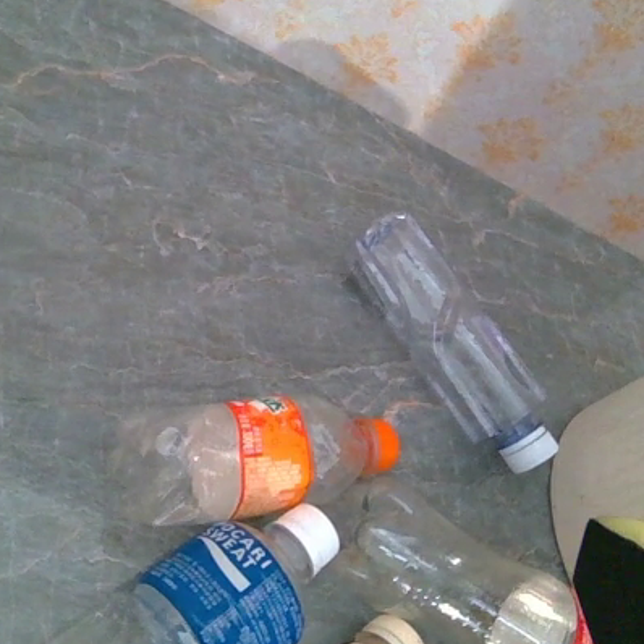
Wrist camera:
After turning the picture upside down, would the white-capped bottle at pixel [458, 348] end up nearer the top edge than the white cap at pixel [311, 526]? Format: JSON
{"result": "no"}
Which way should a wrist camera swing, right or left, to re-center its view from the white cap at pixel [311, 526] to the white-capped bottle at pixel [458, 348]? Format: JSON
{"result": "right"}
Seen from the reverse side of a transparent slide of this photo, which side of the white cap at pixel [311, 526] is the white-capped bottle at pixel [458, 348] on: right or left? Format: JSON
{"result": "left"}
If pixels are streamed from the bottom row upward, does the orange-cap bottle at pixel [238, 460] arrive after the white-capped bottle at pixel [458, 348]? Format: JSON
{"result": "no"}
